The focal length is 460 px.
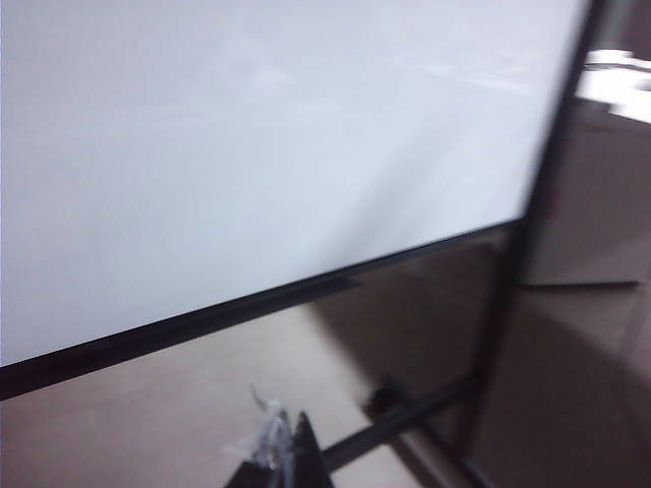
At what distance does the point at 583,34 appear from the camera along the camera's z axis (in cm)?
57.7

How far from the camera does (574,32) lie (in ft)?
1.899

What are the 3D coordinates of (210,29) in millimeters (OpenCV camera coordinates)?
(-98, -171, 368)

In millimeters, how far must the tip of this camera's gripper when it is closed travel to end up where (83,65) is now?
343

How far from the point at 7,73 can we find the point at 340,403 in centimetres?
109.7

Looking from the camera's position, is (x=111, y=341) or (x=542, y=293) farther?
(x=542, y=293)

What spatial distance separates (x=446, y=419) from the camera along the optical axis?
3.709ft

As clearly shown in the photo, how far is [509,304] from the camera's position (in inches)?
31.39

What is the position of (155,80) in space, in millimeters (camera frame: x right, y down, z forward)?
(-141, -130, 366)

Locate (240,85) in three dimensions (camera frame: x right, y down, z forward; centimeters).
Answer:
(-8.1, -13.8, 40.1)

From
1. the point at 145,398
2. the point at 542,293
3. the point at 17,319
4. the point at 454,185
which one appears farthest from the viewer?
the point at 542,293

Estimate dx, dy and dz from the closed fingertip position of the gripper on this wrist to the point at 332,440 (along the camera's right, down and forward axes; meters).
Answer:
(0.004, 0.442, 1.040)

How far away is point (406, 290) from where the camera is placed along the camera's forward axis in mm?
1693

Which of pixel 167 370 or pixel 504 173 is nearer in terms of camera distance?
pixel 504 173

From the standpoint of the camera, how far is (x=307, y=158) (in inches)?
18.41

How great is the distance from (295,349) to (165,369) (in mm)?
375

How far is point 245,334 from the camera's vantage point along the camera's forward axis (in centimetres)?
145.8

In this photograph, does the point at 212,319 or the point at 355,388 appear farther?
the point at 355,388

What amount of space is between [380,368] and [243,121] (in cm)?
107.2

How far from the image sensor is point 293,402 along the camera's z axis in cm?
123.8

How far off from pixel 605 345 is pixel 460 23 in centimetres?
133.7

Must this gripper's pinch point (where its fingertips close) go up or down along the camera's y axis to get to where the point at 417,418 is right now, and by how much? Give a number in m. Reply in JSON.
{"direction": "down", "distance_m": 0.284}

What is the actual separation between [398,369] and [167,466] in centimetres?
65.3

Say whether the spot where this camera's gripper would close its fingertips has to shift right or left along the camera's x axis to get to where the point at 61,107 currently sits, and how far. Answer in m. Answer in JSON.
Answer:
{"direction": "left", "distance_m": 0.192}

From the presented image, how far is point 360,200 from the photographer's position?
0.530 meters

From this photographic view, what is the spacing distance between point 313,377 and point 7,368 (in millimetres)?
977

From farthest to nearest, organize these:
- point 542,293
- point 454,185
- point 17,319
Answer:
point 542,293, point 454,185, point 17,319
